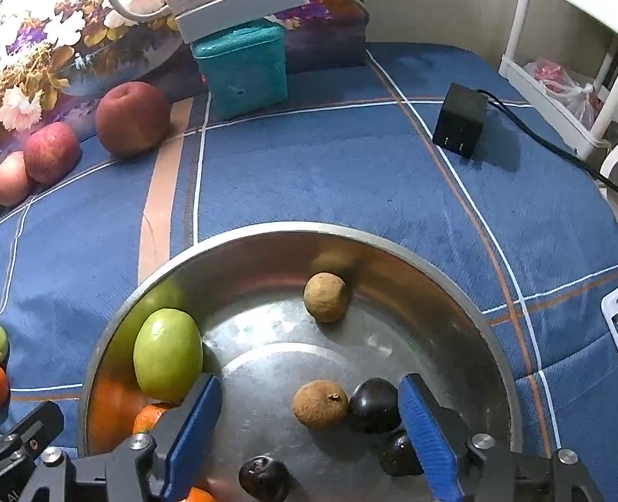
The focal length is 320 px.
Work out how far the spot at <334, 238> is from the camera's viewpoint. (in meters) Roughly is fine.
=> 0.17 meters.
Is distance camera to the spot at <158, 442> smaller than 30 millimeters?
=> no
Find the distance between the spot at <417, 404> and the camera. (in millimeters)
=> Approximately 87 millimeters.
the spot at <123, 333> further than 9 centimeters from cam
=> yes
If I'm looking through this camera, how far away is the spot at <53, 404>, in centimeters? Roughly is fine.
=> About 11 centimeters from the camera.
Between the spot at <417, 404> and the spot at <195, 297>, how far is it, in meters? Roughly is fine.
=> It's about 0.14 meters.
